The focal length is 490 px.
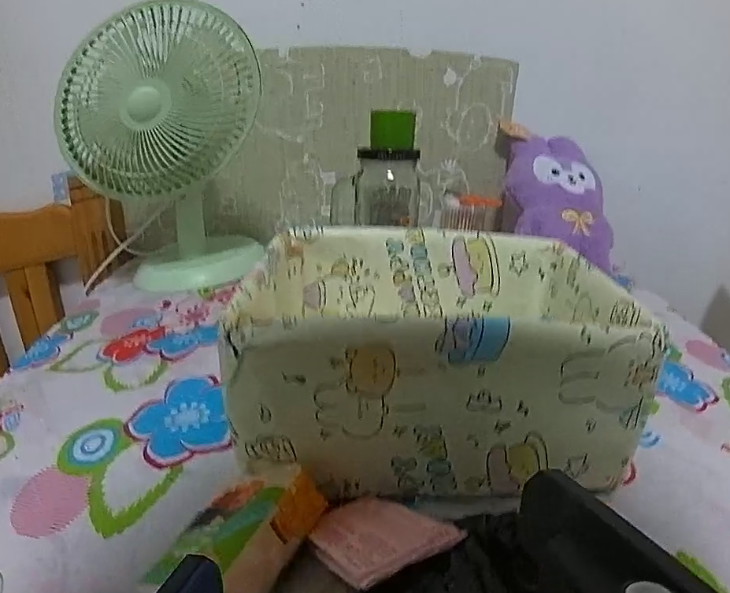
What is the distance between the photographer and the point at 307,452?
0.199 meters

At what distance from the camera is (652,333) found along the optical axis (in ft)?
0.605

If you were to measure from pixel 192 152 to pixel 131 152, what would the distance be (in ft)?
0.203

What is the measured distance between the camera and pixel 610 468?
20.9 cm

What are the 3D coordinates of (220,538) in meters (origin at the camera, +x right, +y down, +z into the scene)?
(-0.054, 0.084, 0.154)

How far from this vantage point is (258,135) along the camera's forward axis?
64.5 centimetres

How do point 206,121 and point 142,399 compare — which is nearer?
point 142,399

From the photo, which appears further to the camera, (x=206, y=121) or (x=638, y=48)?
(x=638, y=48)

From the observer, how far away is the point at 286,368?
0.184 metres

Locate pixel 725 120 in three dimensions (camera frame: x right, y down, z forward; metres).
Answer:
(0.591, -0.356, 0.633)

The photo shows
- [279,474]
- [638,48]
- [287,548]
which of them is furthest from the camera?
[638,48]

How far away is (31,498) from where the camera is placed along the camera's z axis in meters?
0.217

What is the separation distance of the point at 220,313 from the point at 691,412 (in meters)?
0.413

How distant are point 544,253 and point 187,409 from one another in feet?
0.861

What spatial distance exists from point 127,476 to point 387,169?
1.347 ft

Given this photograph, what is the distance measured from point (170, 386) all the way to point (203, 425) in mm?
62

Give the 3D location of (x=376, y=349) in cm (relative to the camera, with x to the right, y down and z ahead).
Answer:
(0.4, 2.0, 18.2)

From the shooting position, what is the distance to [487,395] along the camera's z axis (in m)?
0.194

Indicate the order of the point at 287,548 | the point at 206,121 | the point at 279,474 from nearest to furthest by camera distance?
the point at 287,548
the point at 279,474
the point at 206,121

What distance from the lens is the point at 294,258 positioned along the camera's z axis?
31.4cm

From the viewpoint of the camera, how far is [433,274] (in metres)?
0.326

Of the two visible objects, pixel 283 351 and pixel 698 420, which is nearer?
pixel 283 351

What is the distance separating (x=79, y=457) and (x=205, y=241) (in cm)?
36.3
